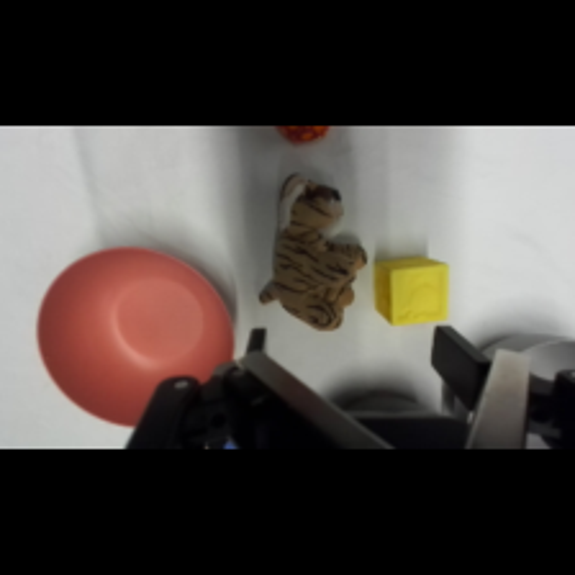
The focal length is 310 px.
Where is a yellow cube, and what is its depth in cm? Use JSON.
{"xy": [411, 291], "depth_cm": 29.8}
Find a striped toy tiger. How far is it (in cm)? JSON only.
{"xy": [309, 265], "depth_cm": 27.3}
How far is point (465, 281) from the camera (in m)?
0.35
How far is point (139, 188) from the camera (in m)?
0.31
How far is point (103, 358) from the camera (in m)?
0.33
